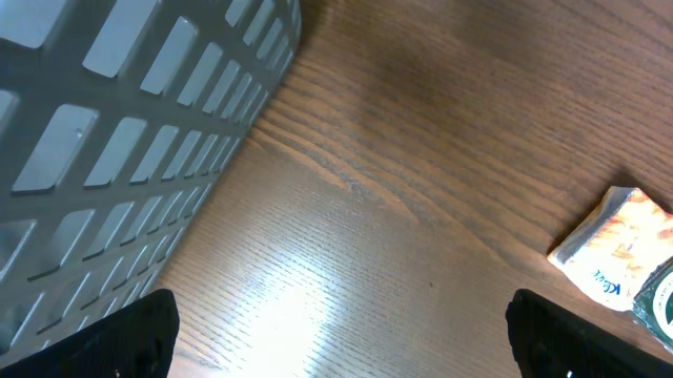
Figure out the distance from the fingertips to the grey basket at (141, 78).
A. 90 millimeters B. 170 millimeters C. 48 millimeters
A

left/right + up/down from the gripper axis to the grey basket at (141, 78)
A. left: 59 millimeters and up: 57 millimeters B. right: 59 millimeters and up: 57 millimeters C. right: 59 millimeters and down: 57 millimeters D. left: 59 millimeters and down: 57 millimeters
A

